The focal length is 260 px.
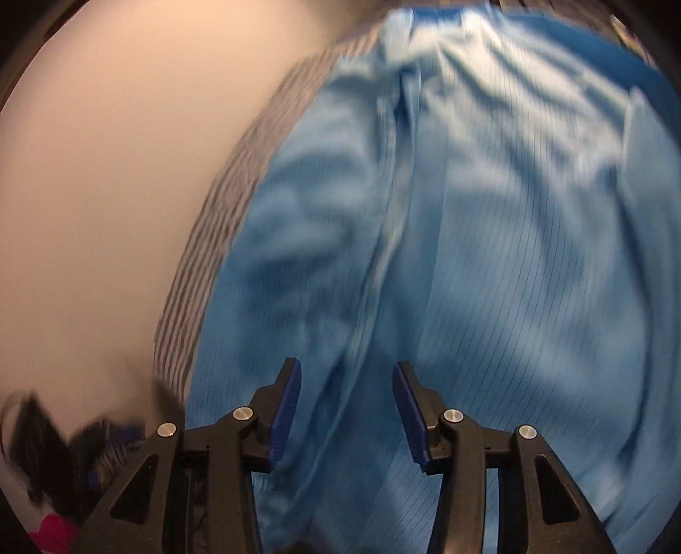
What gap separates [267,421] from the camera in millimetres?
69

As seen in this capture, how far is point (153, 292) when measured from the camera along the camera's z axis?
0.392m

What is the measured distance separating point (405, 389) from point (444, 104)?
0.769 feet

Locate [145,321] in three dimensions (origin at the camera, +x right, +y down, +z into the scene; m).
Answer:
(-0.362, 0.055, 0.387)

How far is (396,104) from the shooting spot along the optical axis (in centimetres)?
20.5

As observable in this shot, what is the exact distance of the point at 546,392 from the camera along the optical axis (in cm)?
10.8

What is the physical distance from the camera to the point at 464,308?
143 mm

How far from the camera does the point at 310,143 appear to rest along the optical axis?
23.3 centimetres

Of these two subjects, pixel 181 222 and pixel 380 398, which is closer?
pixel 380 398

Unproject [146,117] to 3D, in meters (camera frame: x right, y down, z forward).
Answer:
(-0.363, -0.324, 0.305)

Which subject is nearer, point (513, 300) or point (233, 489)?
point (233, 489)

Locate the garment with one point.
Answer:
(468, 238)

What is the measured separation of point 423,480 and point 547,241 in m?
0.170

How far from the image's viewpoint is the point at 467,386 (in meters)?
0.134

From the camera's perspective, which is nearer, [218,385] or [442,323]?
[442,323]

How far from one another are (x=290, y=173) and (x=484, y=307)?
0.203m

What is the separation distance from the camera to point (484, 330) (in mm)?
135

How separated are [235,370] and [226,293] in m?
0.070
